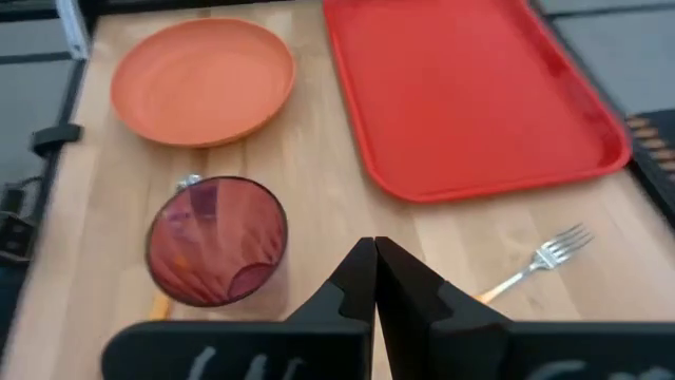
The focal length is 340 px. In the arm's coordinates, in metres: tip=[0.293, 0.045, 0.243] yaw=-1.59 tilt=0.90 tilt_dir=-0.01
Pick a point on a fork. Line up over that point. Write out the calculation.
Fork: at (567, 242)
Spot straight below the gripper: (354, 346)
Error right in the image ≈ 0.244 m
Error up in the image ≈ 0.110 m
Image right, in the arm's axes = (cos(yaw), sin(yaw)) = (cos(-1.59), sin(-1.59)) = (-0.019, -1.000)
Image up, in the arm's axes = (-sin(yaw), cos(yaw)) = (1.000, -0.019)
Move = error right × image right + error up × image up = 0.244 × (-0.019, -1.000) + 0.110 × (1.000, -0.019) = (0.105, -0.246) m
New position = tip + move = (0.293, 0.045) + (0.105, -0.246) = (0.398, -0.201) m
Distance to move = √(0.105² + (-0.246)²) = 0.267 m
Lined up already (within 0.02 m)? 0.267 ≥ 0.02, so no
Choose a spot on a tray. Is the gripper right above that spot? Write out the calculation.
Tray: at (483, 120)
Spot straight below the gripper: (354, 346)
Error right in the image ≈ 0.183 m
Error up in the image ≈ 0.284 m
Image right, in the arm's axes = (cos(yaw), sin(yaw)) = (cos(-1.59), sin(-1.59)) = (-0.019, -1.000)
Image up, in the arm's axes = (-sin(yaw), cos(yaw)) = (1.000, -0.019)
Move = error right × image right + error up × image up = 0.183 × (-0.019, -1.000) + 0.284 × (1.000, -0.019) = (0.281, -0.188) m
New position = tip + move = (0.293, 0.045) + (0.281, -0.188) = (0.574, -0.143) m
Distance to move = √(0.281² + (-0.188)²) = 0.338 m
Lined up (within 0.02 m)? 0.338 ≥ 0.02, so no
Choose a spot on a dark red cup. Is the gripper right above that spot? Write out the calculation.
Dark red cup: at (218, 228)
Spot straight below the gripper: (354, 346)
Error right in the image ≈ -0.100 m
Error up in the image ≈ 0.064 m
Image right, in the arm's axes = (cos(yaw), sin(yaw)) = (cos(-1.59), sin(-1.59)) = (-0.019, -1.000)
Image up, in the arm's axes = (-sin(yaw), cos(yaw)) = (1.000, -0.019)
Move = error right × image right + error up × image up = -0.100 × (-0.019, -1.000) + 0.064 × (1.000, -0.019) = (0.066, 0.099) m
New position = tip + move = (0.293, 0.045) + (0.066, 0.099) = (0.359, 0.144) m
Distance to move = √(0.066² + 0.099²) = 0.119 m
Lined up (within 0.02 m)? 0.119 ≥ 0.02, so no
